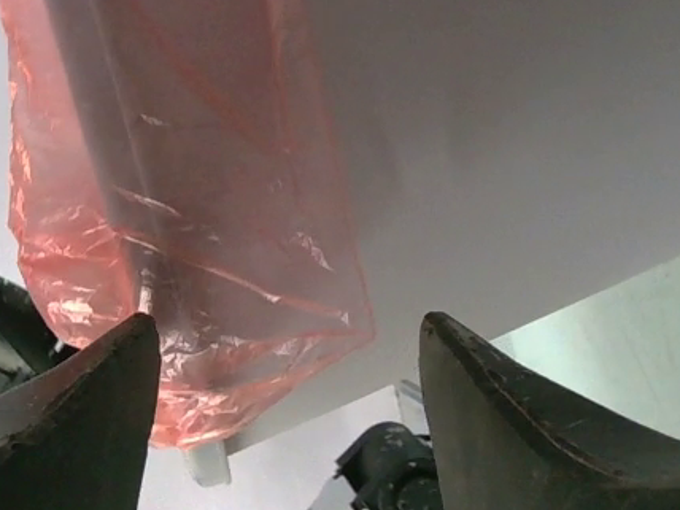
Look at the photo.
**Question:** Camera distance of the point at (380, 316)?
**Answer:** 19.1 cm.

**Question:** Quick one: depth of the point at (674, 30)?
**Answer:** 20.7 cm.

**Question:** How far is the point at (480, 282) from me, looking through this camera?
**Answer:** 20.6 cm.

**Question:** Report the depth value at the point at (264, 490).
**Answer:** 88.5 cm.

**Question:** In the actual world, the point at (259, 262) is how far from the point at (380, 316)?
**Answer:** 4.6 cm.

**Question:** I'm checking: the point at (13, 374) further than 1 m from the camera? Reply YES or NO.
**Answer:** NO.

